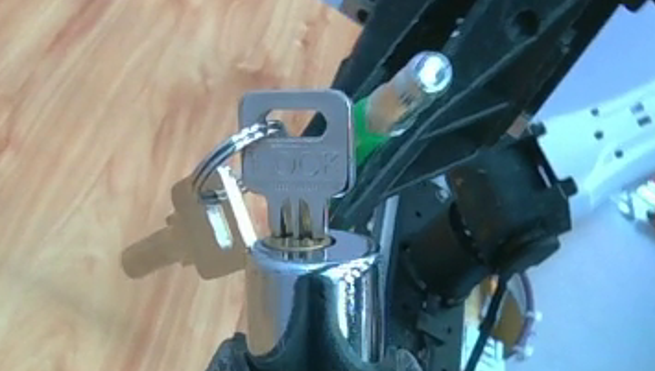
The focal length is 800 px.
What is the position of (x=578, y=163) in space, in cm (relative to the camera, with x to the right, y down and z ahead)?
(16.7, -1.4, 53.4)

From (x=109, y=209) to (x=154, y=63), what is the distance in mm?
149

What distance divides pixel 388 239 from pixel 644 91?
8.48 inches

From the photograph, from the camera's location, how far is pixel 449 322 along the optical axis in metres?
0.61

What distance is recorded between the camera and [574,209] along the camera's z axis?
537mm

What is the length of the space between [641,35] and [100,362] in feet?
2.03

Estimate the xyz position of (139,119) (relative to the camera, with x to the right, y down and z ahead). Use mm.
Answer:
(-134, -46, 576)

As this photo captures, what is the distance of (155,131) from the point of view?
577 millimetres

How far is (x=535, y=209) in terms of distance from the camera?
1.747ft

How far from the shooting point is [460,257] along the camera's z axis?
59.1 centimetres

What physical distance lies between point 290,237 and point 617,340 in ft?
2.26

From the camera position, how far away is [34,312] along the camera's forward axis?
0.45 metres

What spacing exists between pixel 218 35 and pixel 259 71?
0.144 feet

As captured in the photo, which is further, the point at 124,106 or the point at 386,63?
the point at 124,106

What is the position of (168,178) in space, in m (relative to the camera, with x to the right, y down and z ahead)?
(-0.110, -0.004, 0.558)

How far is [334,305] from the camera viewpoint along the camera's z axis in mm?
118

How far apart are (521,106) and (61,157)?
0.34 m

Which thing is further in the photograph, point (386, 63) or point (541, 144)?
point (541, 144)

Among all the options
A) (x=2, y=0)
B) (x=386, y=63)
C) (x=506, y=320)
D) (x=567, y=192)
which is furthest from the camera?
(x=506, y=320)

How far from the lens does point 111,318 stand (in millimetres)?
470

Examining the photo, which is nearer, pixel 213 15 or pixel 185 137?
pixel 185 137

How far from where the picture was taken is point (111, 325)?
46.6 cm

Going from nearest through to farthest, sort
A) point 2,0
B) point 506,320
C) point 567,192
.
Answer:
1. point 567,192
2. point 2,0
3. point 506,320
